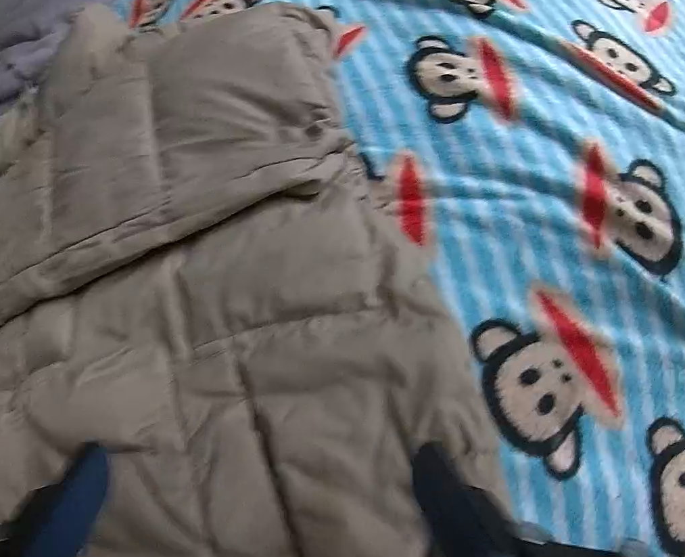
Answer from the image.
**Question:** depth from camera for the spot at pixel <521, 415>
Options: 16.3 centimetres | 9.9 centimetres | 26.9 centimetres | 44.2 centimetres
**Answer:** 16.3 centimetres

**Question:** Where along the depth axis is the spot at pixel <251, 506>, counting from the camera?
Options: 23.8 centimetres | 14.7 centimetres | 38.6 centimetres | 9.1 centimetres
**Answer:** 14.7 centimetres

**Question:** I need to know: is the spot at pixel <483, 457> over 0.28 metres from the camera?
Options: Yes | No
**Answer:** No

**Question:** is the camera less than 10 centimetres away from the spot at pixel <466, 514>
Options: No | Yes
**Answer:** Yes

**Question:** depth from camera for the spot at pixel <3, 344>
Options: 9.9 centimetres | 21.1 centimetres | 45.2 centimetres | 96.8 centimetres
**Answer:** 21.1 centimetres

